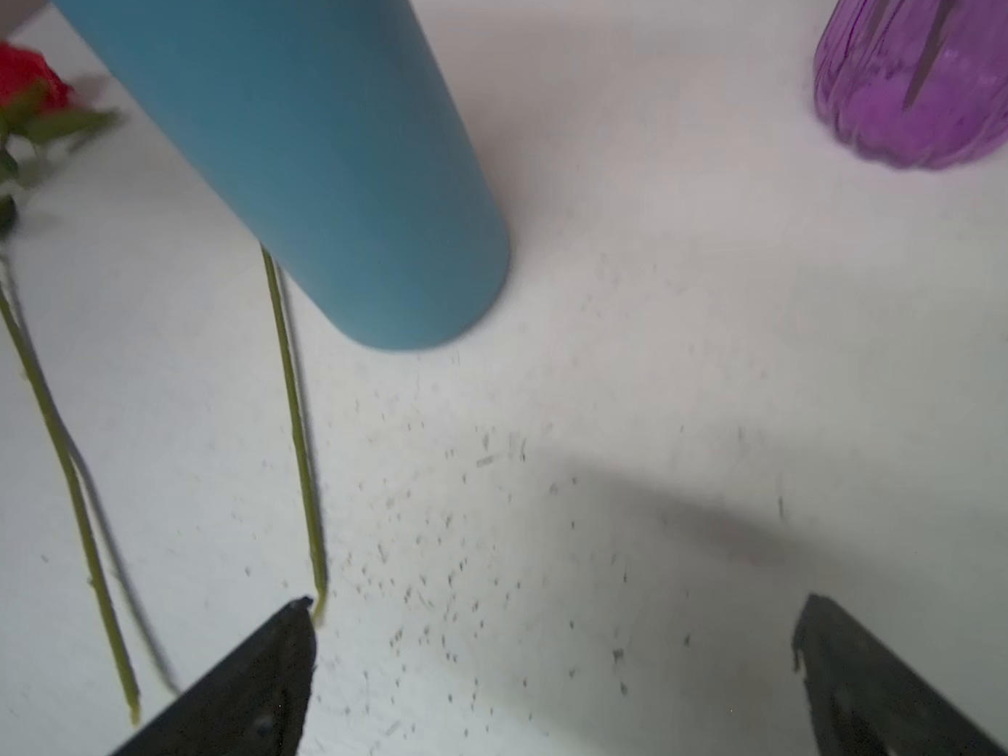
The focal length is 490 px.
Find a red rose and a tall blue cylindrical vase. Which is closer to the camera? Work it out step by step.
Red rose: pixel (4, 67), depth ≈ 35.2 cm
Tall blue cylindrical vase: pixel (251, 22), depth ≈ 12.0 cm
Comparison: 12.0 < 35.2
Closer: tall blue cylindrical vase
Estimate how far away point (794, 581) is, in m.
0.180
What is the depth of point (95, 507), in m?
0.232
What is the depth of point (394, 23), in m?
0.149
